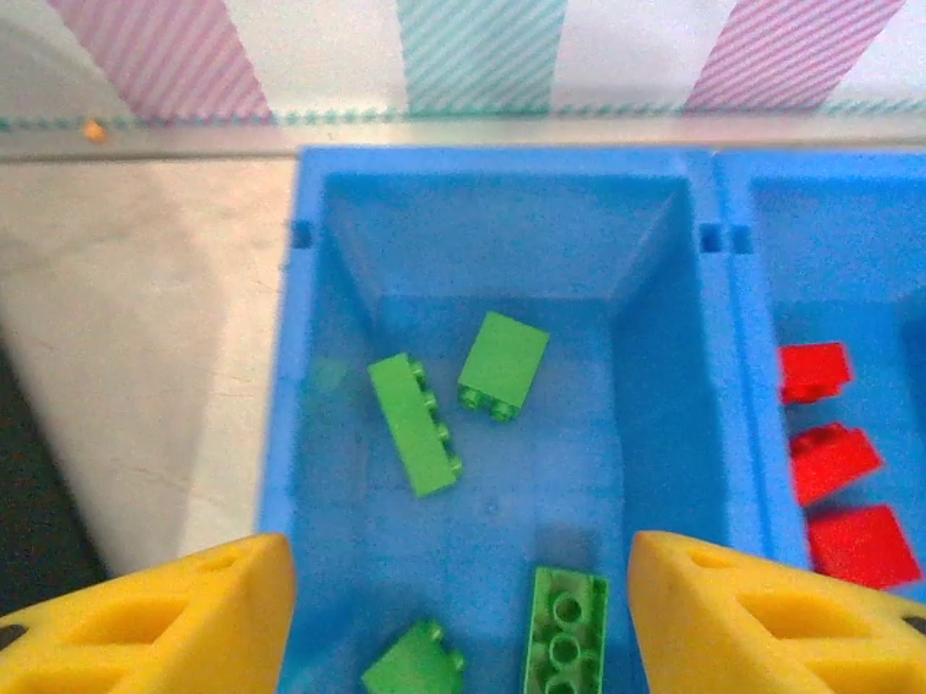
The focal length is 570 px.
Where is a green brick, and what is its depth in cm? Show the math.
Pixel: (570, 599)
Edge pixels: (531, 630), (605, 636)
Size in the image = √((605 - 531)² + (636 - 630)²) = 74 px
True size ≈ 3.1 cm
Depth = focal length · true size / size in the image = 570 · 3.1 / 74 = 23.9 cm
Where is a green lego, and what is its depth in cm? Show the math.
Pixel: (507, 353)
Edge pixels: (483, 408), (519, 323)
Size in the image = √((519 - 483)² + (408 - 323)²) = 92 px
True size ≈ 4.4 cm
Depth = focal length · true size / size in the image = 570 · 4.4 / 92 = 27.3 cm
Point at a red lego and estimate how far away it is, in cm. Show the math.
Pixel: (815, 369)
Edge pixels: (813, 345), (816, 400)
Size in the image = √((816 - 813)² + (400 - 345)²) = 55 px
True size ≈ 2.7 cm
Depth = focal length · true size / size in the image = 570 · 2.7 / 55 = 28.0 cm
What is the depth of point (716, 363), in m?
0.184
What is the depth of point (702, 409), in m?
0.191
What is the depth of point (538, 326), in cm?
30.0
